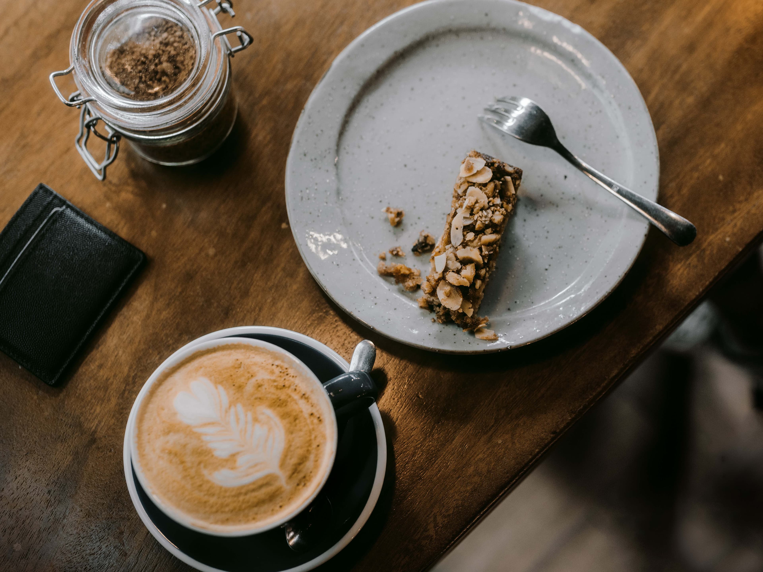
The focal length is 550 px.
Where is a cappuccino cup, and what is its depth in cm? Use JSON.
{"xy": [239, 435], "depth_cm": 25.0}
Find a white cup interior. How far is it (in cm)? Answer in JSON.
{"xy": [180, 514], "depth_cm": 24.5}
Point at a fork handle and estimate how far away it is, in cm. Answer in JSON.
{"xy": [637, 203], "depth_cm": 30.2}
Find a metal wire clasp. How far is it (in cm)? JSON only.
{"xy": [85, 135], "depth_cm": 32.4}
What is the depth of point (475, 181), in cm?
30.2
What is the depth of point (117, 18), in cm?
29.0
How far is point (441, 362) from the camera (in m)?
0.316
